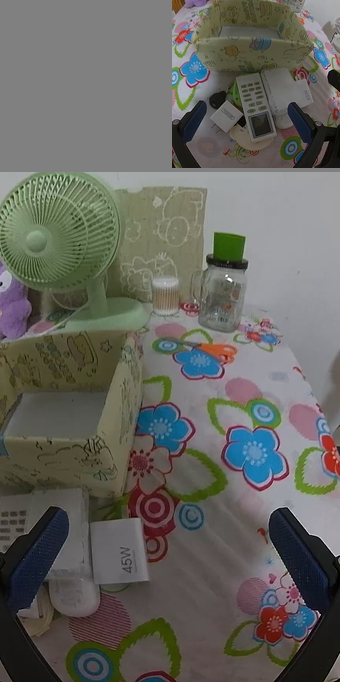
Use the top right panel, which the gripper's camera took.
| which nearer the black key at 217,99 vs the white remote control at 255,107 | The white remote control. |
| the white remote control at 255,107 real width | 4 centimeters. |
